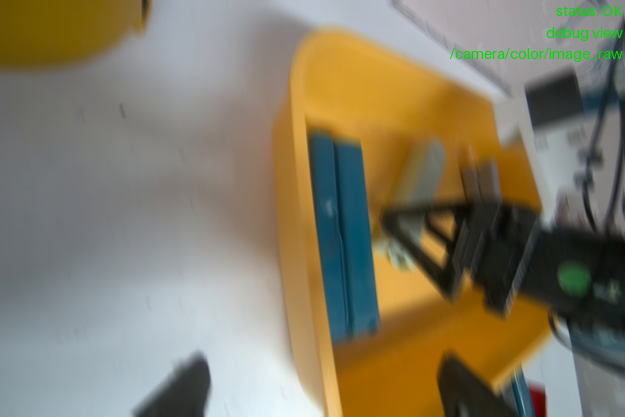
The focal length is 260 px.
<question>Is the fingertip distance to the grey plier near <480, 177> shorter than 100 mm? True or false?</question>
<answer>false</answer>
